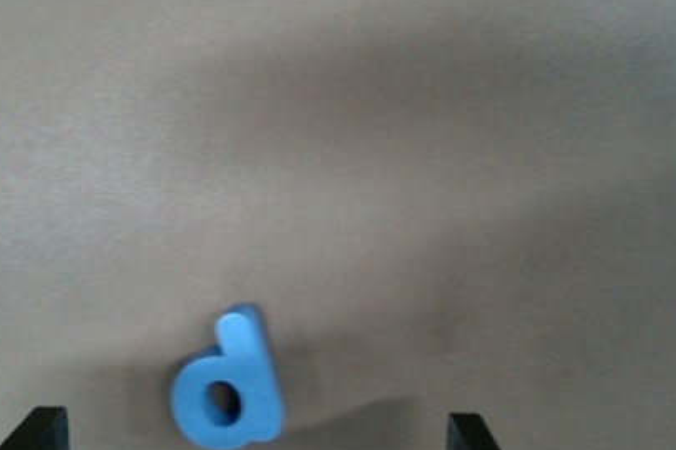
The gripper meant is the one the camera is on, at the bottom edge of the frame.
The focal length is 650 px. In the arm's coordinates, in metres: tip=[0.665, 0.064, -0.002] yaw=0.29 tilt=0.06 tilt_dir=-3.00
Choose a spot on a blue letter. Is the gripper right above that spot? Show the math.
Blue letter: at (240, 362)
Where the gripper would land: (258, 443)
Gap right in the picture ≈ -0.004 m
Gap up in the picture ≈ 0.023 m
Picture right, in the arm's axes = (cos(yaw), sin(yaw)) = (cos(0.29), sin(0.29)) = (0.958, 0.286)
Picture up, in the arm's axes = (-sin(yaw), cos(yaw)) = (-0.286, 0.958)
Move = gap right * picture right + gap up * picture up = -0.004 * (0.958, 0.286) + 0.023 * (-0.286, 0.958) = (-0.010, 0.021) m
Target = tip + move = (0.665, 0.064) + (-0.010, 0.021) = (0.655, 0.085) m
Length of the move = sqrt((-0.010)^2 + 0.021^2) = 0.023 m
Lined up (within 0.02 m)? 0.023 >= 0.02, so no
